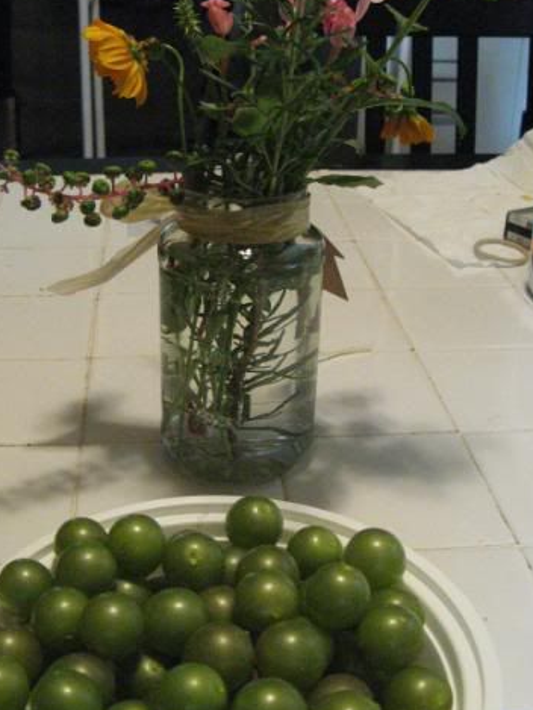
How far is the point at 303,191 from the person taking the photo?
0.69 metres

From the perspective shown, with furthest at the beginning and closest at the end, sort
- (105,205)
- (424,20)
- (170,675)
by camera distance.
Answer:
(424,20), (105,205), (170,675)

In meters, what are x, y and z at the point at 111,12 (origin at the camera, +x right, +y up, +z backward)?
(-0.41, 0.91, -2.80)

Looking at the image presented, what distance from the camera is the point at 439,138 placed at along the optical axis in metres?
3.13

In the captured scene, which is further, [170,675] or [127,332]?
[127,332]

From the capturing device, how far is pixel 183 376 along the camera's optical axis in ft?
2.44

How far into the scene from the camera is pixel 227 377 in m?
0.73

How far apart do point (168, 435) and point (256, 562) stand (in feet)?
0.90

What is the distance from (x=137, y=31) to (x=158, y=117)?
25 cm

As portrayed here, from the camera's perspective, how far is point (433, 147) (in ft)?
9.94

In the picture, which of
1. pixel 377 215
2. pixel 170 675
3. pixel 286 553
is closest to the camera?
pixel 170 675

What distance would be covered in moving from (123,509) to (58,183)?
0.88 m

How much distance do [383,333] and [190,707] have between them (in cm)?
65

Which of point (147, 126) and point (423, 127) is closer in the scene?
point (423, 127)

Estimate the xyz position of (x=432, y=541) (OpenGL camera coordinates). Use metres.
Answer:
(0.11, -0.13, -0.73)

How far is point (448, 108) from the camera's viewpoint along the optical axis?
0.69m

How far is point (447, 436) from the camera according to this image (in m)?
0.87

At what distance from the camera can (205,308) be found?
0.71 meters

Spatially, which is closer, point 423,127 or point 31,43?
point 423,127

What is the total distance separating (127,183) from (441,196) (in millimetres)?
815

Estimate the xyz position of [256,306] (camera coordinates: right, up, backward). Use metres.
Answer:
(-0.01, 0.03, -0.71)

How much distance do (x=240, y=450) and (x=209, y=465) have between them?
0.03m

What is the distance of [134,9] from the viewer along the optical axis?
2823 millimetres
